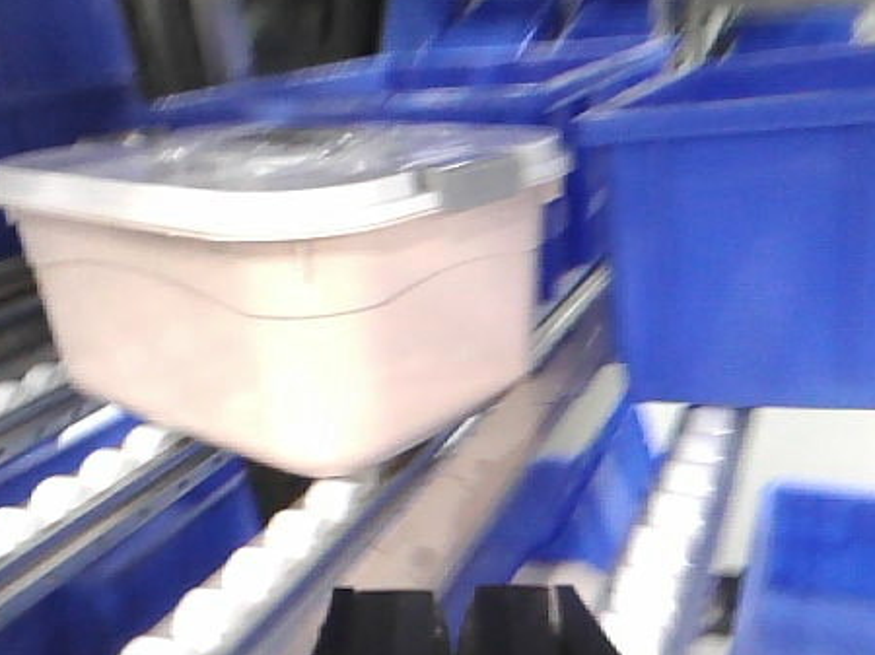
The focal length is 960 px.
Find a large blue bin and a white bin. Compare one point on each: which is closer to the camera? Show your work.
Large blue bin: pixel (833, 210), depth ≈ 48.3 cm
White bin: pixel (288, 269), depth ≈ 42.8 cm
Comparison: 42.8 < 48.3
Closer: white bin
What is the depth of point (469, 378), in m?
0.513
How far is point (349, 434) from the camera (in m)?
0.469
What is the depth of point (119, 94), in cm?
111.3
